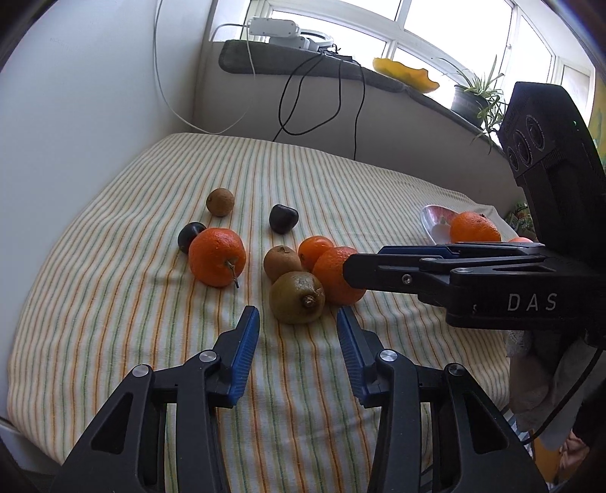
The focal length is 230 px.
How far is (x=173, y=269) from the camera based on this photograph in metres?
0.144

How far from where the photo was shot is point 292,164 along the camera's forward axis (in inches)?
12.21

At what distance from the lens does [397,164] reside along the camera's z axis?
1.761ft

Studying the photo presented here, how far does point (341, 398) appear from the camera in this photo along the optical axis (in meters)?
0.107

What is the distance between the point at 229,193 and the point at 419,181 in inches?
15.46

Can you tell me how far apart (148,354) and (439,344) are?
197mm

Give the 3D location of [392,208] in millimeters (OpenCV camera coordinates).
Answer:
(126, -59, 288)

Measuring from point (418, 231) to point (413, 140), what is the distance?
0.373m

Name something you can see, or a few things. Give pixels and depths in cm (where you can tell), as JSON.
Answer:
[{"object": "yellow dish", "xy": [405, 74], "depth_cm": 38.9}, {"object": "ledge", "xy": [345, 71], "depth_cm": 37.6}, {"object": "potted plant", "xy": [477, 99]}, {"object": "kiwi", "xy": [296, 298], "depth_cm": 12.3}, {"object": "striped cloth", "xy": [114, 303], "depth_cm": 11.2}]

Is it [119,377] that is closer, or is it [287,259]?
[119,377]

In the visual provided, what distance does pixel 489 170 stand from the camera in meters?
0.538

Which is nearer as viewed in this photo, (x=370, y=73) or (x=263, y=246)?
(x=263, y=246)

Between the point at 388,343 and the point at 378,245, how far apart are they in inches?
4.18

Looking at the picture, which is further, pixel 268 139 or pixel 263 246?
pixel 268 139

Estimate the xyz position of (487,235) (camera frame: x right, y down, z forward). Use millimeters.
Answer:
(209, -19, 193)

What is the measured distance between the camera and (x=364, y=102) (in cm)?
42.5

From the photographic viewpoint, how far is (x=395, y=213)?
281 mm

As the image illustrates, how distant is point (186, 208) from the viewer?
0.648 ft
